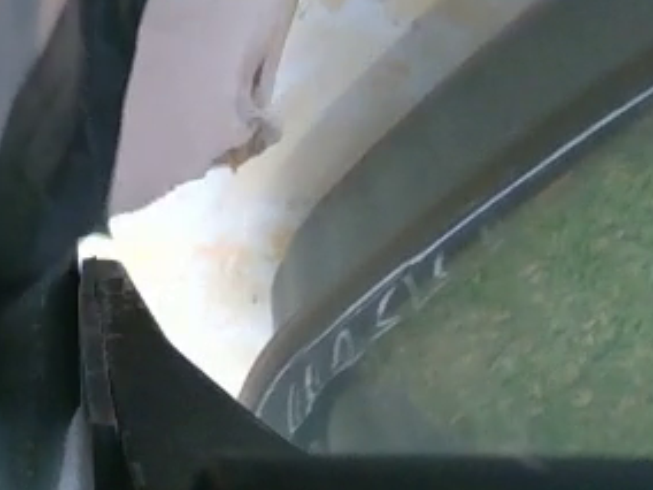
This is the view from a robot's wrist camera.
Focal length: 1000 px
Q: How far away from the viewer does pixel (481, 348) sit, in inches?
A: Roughly 8.3 inches
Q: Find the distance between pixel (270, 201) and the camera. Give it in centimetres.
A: Roughly 27.5 centimetres
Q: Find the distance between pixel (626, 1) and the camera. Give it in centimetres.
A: Roughly 22.3 centimetres
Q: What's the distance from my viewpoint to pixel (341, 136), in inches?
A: Roughly 10.5 inches
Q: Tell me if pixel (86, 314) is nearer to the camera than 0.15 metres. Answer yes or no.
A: Yes
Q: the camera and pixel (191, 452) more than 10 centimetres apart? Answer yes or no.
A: No
